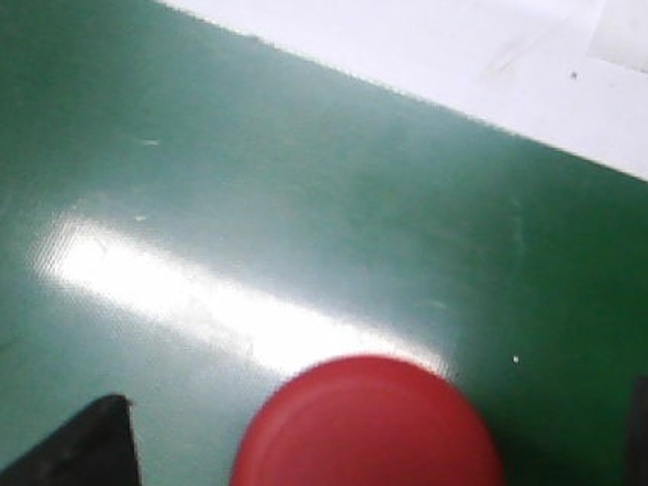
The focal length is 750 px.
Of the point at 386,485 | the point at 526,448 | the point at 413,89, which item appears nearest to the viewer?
the point at 386,485

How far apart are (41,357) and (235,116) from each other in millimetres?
76

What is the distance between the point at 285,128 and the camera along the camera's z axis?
19.5 centimetres

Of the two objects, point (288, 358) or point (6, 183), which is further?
point (6, 183)

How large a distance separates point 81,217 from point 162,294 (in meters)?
0.03

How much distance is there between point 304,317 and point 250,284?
16 mm

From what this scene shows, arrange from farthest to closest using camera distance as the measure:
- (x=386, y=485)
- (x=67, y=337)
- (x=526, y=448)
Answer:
(x=67, y=337) → (x=526, y=448) → (x=386, y=485)

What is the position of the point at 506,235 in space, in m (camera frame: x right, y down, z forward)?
(0.045, -0.002, 0.181)

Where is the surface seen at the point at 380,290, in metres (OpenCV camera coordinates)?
(0.014, 0.012, 0.182)

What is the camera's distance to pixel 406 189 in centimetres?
18.7

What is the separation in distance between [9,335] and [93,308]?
0.84 inches

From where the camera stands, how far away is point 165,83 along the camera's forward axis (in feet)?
0.66

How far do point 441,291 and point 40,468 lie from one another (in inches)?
4.25

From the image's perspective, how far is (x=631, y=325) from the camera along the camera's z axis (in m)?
0.17

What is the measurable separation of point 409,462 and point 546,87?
18.8 centimetres

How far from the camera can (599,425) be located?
0.551ft

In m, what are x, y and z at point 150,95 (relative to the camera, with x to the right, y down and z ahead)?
(-0.046, -0.039, 0.202)

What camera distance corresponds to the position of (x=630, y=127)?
255 mm

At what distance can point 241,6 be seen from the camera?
28.6 centimetres

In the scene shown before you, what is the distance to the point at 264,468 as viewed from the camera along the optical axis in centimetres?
11.3

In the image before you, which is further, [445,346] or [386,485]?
[445,346]

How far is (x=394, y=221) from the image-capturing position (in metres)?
0.18

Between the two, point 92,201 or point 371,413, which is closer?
point 371,413
